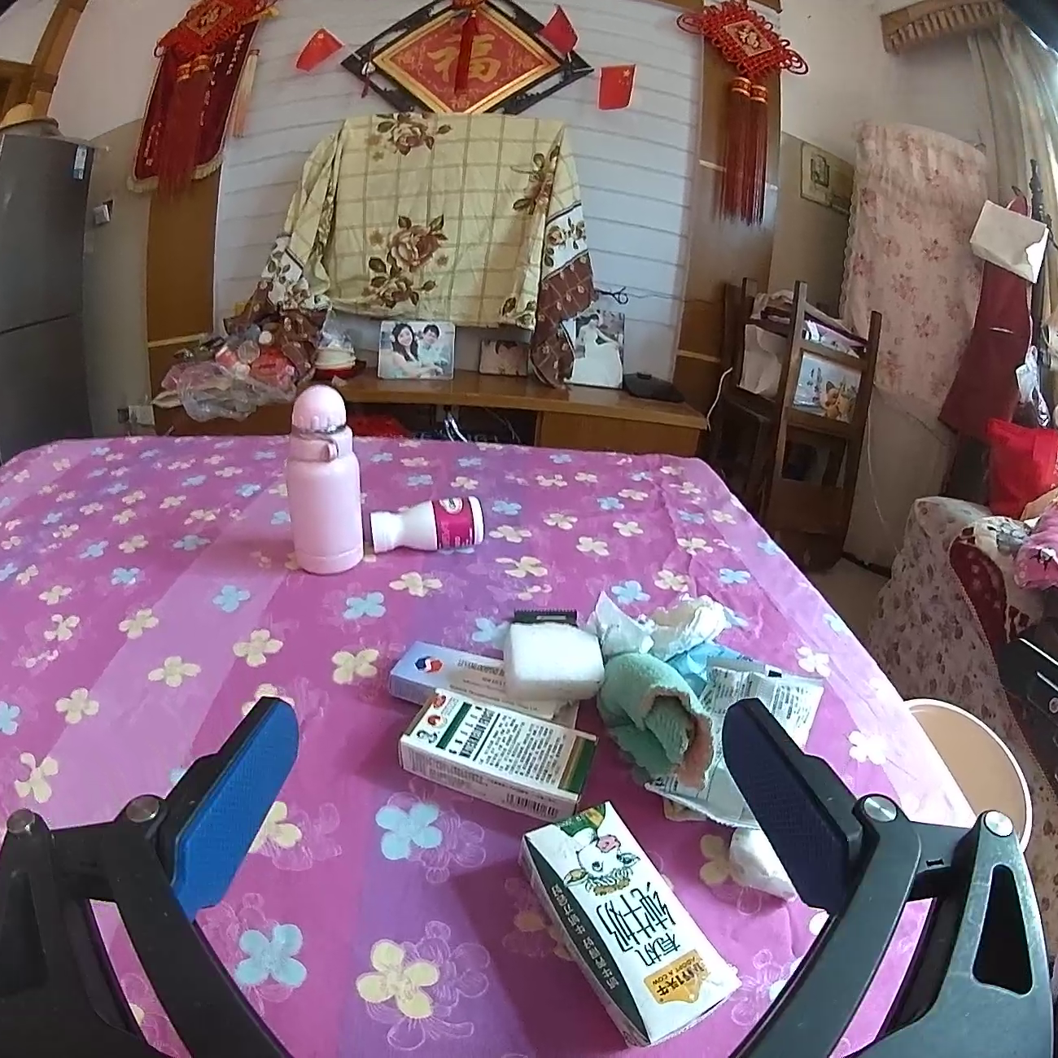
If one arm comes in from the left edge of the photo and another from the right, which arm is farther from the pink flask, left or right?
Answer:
Right.
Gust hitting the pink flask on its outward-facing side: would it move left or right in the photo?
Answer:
Right.
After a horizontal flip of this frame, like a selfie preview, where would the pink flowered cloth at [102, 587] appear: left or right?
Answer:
Right.
